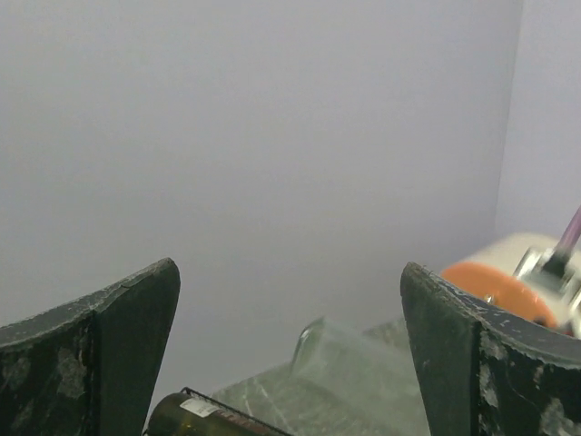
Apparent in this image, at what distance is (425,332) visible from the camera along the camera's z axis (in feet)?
0.388

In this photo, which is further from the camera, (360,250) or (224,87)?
(360,250)

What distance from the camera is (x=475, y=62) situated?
73.5 cm

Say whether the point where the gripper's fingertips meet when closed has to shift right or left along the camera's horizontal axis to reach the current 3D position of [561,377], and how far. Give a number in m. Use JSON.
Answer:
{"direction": "right", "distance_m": 0.041}

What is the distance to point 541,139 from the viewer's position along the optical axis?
744 millimetres

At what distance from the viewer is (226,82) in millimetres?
582

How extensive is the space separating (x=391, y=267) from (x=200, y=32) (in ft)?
1.879

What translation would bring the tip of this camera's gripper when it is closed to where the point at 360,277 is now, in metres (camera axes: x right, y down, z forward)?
(0.147, 0.104, 0.657)

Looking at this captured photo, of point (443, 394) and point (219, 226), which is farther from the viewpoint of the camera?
point (219, 226)

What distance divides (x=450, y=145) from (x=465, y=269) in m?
0.281

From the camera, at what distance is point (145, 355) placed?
4.65 inches

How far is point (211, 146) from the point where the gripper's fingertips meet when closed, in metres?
0.488

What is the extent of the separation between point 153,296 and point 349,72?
606 mm

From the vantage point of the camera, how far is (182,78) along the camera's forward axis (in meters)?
0.559

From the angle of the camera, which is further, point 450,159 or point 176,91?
point 450,159

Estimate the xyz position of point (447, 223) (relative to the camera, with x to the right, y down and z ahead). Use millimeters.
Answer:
(346, 13, 850)

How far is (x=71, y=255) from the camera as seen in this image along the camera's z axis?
1.910 feet

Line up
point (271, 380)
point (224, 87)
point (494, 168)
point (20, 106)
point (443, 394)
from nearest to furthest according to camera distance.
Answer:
point (443, 394) < point (20, 106) < point (224, 87) < point (271, 380) < point (494, 168)

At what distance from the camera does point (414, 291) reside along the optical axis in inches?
5.12

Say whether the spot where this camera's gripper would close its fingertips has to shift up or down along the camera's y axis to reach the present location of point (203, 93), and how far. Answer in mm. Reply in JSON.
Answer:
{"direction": "up", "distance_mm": 200}

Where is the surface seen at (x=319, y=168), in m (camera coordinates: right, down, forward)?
(0.051, -0.086, 0.686)

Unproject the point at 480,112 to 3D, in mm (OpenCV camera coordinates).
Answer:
(387, -215, 779)

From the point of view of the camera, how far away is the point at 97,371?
0.296 feet

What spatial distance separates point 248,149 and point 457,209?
492 mm

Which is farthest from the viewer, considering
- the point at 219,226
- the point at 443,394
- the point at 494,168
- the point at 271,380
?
the point at 494,168

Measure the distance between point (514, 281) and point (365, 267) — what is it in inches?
11.89

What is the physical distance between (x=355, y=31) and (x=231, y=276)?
459mm
